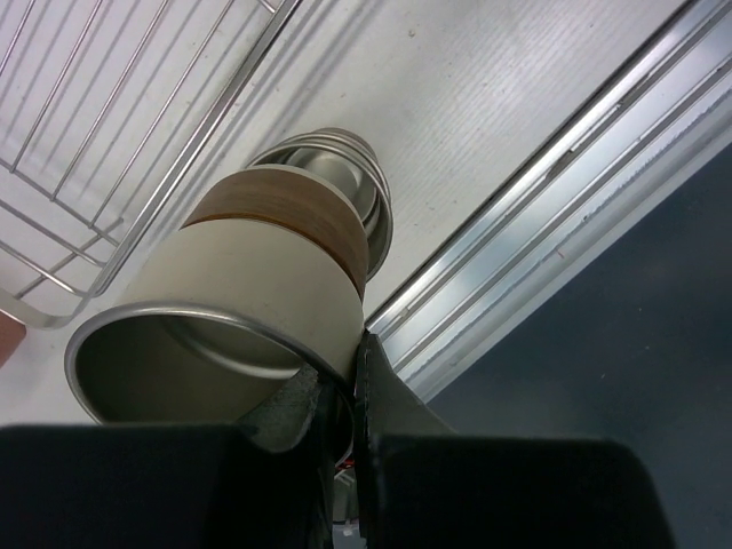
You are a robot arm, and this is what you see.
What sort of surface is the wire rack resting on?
A white surface

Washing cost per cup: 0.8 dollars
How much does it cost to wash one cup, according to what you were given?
0.8 dollars

Depth reading at pixel (463,121)? Tell me briefly.
Measured from the camera, pixel (463,121) is 302 millimeters away.

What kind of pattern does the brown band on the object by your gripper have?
Wood grain

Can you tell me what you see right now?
I see a cream cup with a brown band held in my gripper, with metal cups, a wire rack and a metal rail behind it.

